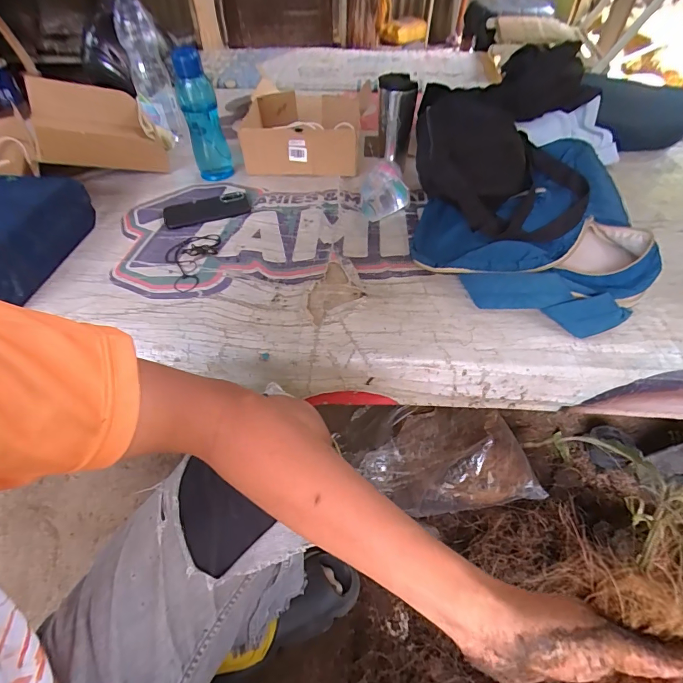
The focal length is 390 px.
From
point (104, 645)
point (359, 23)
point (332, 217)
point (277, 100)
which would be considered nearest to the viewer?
point (104, 645)

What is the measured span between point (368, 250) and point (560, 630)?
1.970 ft

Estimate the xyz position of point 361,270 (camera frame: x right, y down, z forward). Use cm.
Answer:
(3.4, -12.5, 68.0)

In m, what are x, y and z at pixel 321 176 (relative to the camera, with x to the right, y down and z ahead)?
(-0.045, -0.374, 0.882)

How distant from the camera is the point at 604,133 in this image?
0.91m

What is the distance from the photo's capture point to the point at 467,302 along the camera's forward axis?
2.033 ft

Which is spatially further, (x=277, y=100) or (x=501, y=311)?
(x=277, y=100)

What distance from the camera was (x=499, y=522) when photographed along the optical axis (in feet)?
2.23

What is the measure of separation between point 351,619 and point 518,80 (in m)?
1.10

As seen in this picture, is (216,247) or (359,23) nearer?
(216,247)

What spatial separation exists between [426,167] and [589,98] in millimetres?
579

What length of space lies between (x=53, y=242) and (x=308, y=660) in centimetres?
79.7

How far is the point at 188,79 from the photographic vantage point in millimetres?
737

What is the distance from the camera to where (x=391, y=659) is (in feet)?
1.95

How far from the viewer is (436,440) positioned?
2.064 ft

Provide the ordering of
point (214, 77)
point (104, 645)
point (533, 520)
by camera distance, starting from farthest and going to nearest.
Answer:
point (214, 77), point (533, 520), point (104, 645)

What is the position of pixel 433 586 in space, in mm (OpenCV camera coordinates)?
(62, 166, 264)

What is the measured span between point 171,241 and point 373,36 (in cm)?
227.1

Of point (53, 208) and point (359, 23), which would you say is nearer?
point (53, 208)

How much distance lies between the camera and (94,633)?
350 millimetres

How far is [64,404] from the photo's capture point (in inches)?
8.39

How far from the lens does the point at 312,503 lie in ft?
0.98

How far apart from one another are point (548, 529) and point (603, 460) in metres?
0.25
